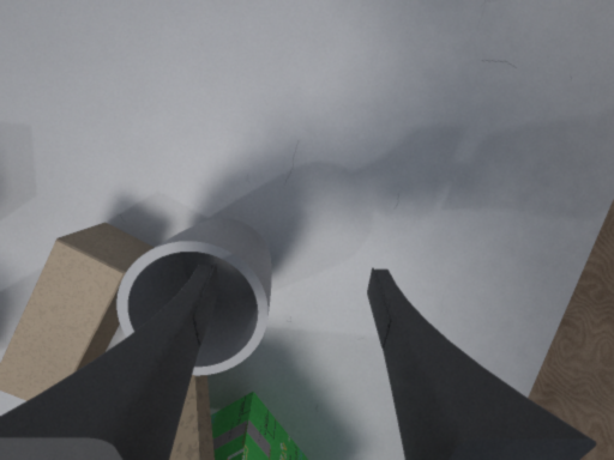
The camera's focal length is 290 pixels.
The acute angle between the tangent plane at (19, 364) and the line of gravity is 90°.
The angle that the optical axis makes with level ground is 76°.
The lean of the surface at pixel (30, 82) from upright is 90°.
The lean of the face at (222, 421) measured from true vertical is 0°.
